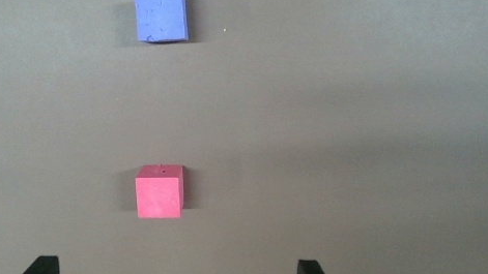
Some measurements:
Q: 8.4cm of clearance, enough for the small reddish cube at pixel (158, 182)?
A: Yep.
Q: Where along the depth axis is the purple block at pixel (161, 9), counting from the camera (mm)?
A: About 507mm.
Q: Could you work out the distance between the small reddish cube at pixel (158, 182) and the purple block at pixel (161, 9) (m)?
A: About 0.23m.
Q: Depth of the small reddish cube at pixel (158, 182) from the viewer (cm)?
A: About 55cm.
